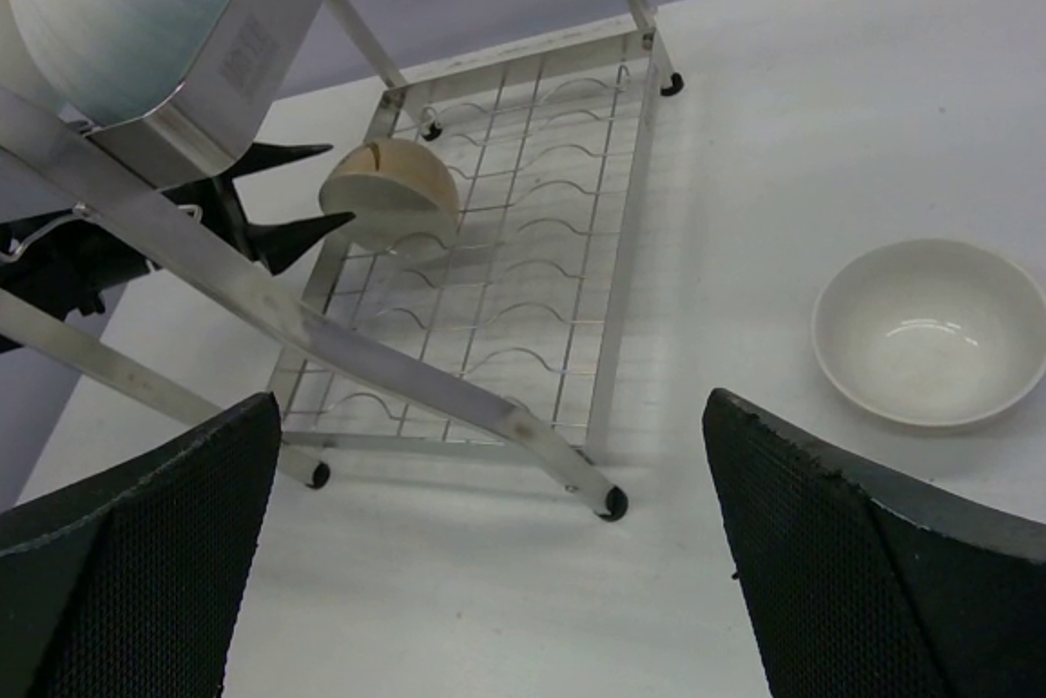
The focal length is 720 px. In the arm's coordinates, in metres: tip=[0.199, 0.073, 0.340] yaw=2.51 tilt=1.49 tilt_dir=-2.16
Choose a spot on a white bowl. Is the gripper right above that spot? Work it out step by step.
White bowl: pixel (932, 327)
Going straight down, the gripper lands at: (770, 633)
Offset right in the picture: about 0.130 m
Offset up in the picture: about 0.161 m
Picture right, in the arm's axes = (cos(yaw), sin(yaw)) = (cos(2.51), sin(2.51)) = (-0.807, 0.590)
Picture up, in the arm's axes = (-sin(yaw), cos(yaw)) = (-0.590, -0.807)
Move = offset right * picture right + offset up * picture up = 0.130 * (-0.807, 0.590) + 0.161 * (-0.590, -0.807) = (-0.200, -0.053) m
Target = tip + move = (0.199, 0.073) + (-0.200, -0.053) = (-0.001, 0.020) m
Distance to move = sqrt((-0.200)^2 + (-0.053)^2) = 0.207 m
Lined up (within 0.02 m)? 0.207 >= 0.02, so no
